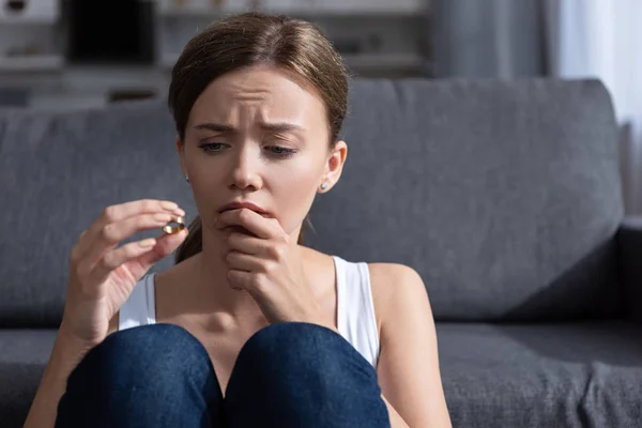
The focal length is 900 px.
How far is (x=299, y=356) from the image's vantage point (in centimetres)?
96

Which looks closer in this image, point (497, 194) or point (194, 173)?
point (194, 173)

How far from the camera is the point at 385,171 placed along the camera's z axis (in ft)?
6.26

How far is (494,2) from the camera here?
3.93 meters

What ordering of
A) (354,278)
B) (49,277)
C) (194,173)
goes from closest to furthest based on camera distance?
1. (194,173)
2. (354,278)
3. (49,277)

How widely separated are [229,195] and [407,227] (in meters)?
0.80

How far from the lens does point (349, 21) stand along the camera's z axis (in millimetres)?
5688

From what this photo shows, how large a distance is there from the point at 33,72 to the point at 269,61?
183 inches

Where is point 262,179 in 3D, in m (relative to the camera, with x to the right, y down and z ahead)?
(-0.07, -0.04, 1.14)

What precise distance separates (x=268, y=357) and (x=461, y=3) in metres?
3.60

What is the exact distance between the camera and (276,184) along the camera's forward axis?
3.77ft

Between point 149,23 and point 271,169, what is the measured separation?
15.7ft

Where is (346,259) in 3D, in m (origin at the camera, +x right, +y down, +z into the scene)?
(0.05, 0.09, 1.84)

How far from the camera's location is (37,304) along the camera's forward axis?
181 centimetres

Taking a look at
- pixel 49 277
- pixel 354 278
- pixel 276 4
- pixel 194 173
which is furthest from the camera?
pixel 276 4

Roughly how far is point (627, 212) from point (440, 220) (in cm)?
140

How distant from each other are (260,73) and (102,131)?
872 mm

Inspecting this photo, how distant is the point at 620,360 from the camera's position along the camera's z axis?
1.53m

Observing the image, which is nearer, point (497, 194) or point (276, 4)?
point (497, 194)

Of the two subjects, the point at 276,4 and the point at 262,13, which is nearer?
the point at 262,13

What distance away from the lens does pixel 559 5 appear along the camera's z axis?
11.1ft

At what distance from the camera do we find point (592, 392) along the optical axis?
4.65 feet

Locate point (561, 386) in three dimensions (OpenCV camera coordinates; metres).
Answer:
(0.38, 0.27, 1.42)
